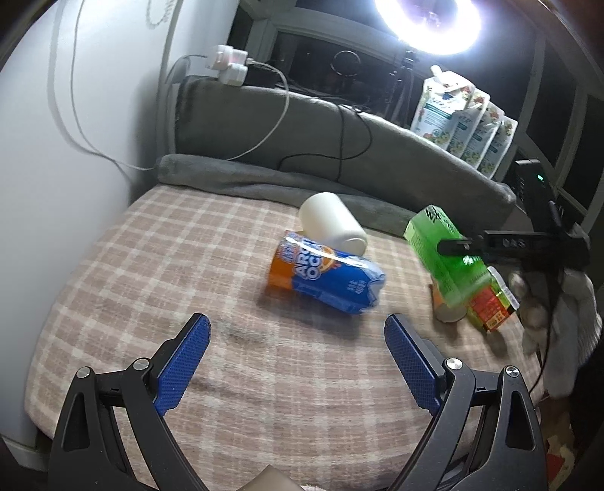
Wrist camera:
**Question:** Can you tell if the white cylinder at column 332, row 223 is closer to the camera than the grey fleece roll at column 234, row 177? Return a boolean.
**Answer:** True

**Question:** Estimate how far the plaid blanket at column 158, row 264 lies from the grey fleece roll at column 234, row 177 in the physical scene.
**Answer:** My estimate is 211 mm.

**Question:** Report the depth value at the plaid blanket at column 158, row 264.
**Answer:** 248 mm.

